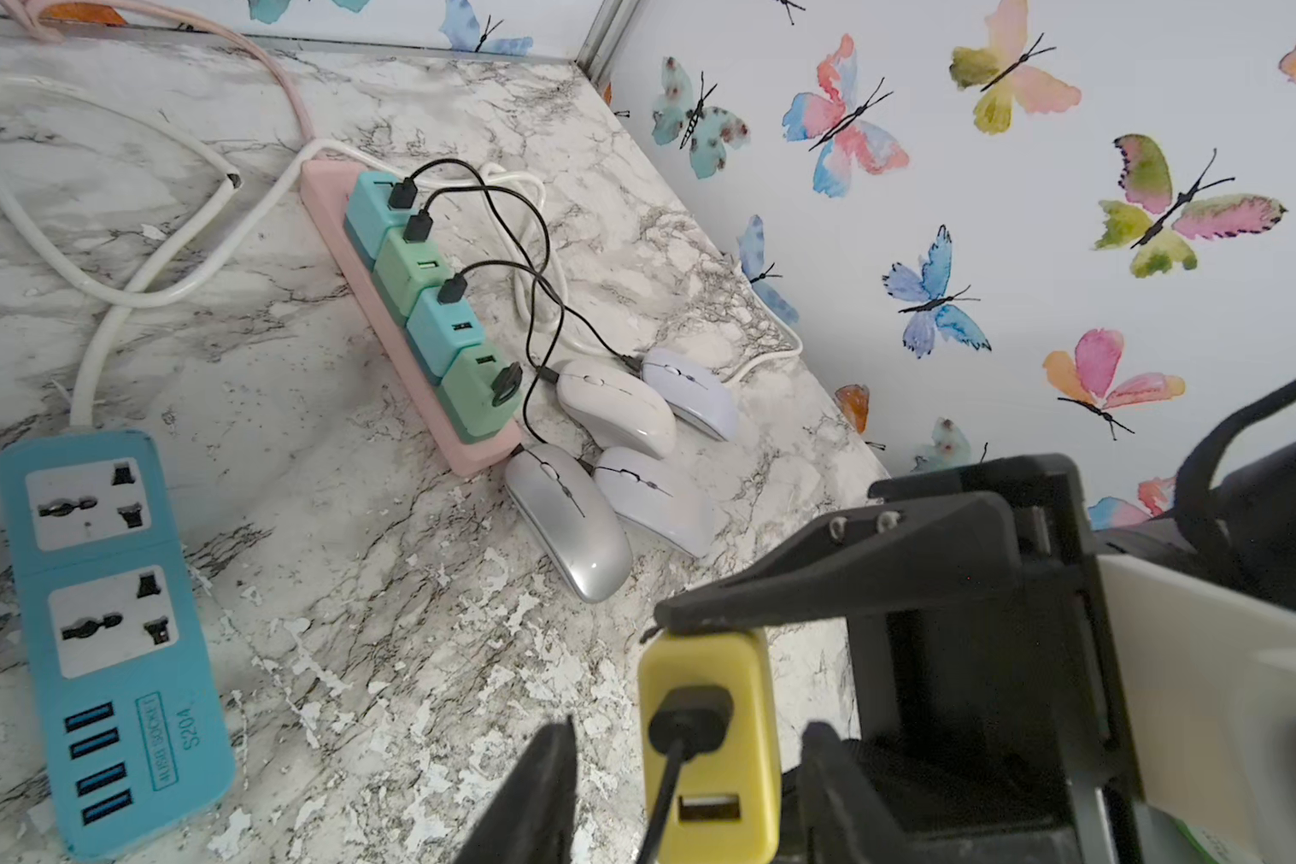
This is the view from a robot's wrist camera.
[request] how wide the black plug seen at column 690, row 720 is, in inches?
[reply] Something like 0.6 inches.
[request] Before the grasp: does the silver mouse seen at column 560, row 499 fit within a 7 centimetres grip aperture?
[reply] Yes
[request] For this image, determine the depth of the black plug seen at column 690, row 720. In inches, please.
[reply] Looks like 4.2 inches.
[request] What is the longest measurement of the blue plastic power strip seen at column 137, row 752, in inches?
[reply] Probably 6.2 inches.
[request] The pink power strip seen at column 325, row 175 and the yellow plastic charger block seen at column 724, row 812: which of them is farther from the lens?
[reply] The farther one is the pink power strip.
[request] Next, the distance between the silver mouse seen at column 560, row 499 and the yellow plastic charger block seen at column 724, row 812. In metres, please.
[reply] Estimated: 0.290 metres.
